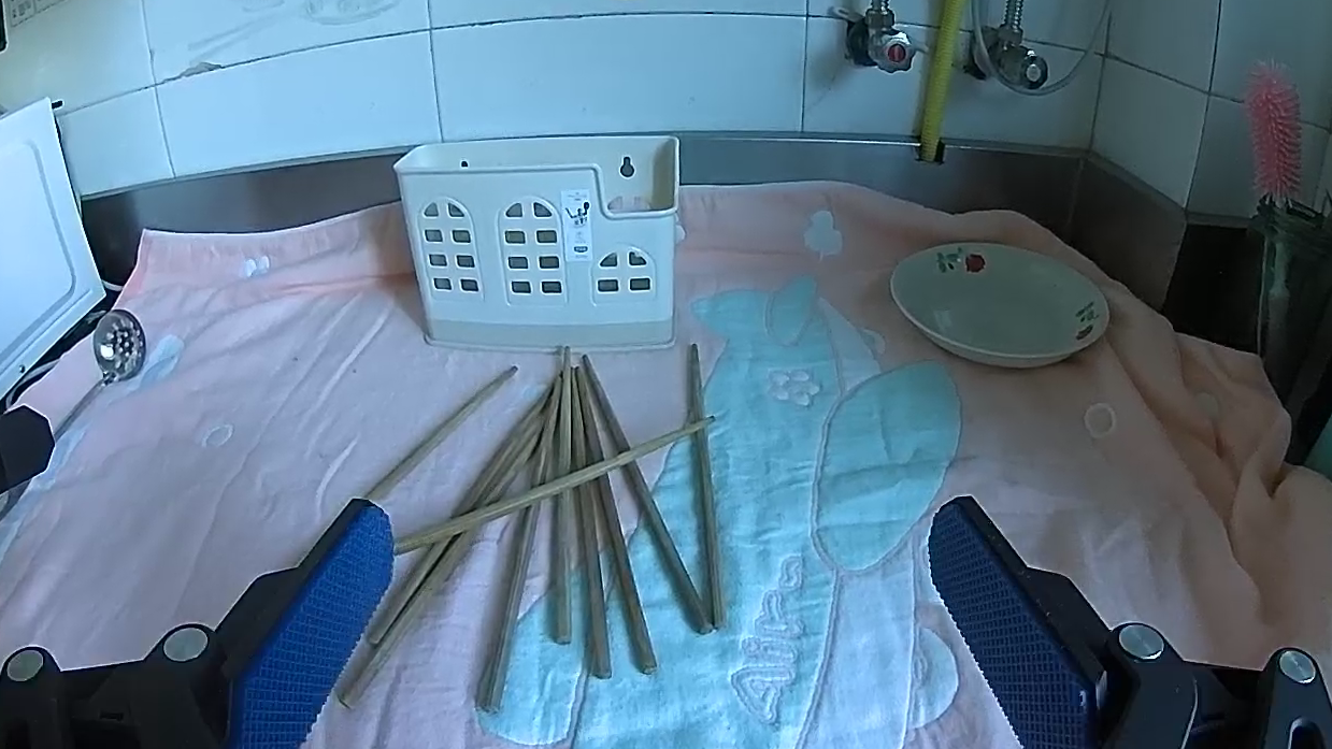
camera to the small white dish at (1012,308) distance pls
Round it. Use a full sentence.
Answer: The z-distance from the camera to the small white dish at (1012,308) is 49 cm.
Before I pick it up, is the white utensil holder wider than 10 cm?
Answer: yep
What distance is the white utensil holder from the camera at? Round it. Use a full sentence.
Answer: The distance from the camera to the white utensil holder is 44 cm.
